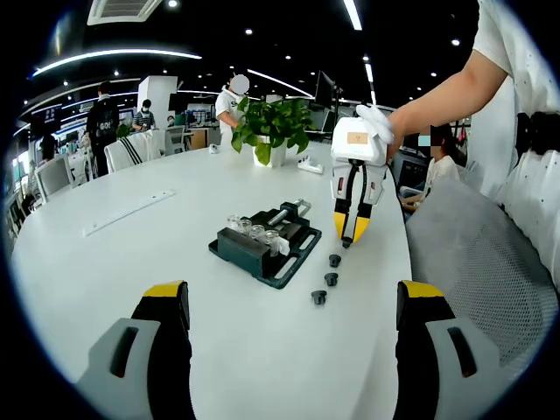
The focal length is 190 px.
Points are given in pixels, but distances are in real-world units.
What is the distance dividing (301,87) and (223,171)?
18.491 feet

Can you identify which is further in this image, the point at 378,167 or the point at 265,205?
the point at 265,205

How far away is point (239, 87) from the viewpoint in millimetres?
1321

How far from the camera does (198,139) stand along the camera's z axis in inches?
160.22

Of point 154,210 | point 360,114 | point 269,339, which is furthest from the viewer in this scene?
point 154,210

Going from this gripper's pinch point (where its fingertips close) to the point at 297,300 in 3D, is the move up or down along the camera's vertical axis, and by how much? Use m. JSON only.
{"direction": "down", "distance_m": 0.056}

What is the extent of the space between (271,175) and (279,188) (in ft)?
0.432

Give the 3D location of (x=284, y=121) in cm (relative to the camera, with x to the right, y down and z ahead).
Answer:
(-1.4, -31.5, 64.3)

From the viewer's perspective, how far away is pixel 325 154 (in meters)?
1.143

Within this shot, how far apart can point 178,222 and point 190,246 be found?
8.9cm

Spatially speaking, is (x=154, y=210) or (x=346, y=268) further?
(x=154, y=210)

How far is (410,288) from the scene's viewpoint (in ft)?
0.258

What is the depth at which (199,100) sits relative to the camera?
4867 mm

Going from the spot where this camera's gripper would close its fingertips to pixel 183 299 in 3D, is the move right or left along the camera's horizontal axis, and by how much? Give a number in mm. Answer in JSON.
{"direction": "left", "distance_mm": 63}

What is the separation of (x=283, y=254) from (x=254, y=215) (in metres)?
0.144

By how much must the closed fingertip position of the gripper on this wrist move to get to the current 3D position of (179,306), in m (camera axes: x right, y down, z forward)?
(-0.059, -0.007, -0.045)

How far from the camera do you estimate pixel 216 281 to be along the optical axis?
211 millimetres

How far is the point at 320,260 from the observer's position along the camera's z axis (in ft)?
0.880

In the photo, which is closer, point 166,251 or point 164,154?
point 166,251

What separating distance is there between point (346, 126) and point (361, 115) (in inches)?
1.00

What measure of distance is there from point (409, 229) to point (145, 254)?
1.753ft

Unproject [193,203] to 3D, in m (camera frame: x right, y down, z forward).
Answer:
(-0.228, -0.003, 0.401)

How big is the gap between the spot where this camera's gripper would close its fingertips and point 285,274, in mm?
120

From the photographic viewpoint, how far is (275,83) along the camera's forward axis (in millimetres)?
4894

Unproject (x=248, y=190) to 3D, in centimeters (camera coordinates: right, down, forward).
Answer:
(-11.0, -4.0, 50.1)

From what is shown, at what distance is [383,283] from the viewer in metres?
0.223

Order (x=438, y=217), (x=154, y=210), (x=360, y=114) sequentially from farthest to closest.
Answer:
(x=154, y=210)
(x=438, y=217)
(x=360, y=114)
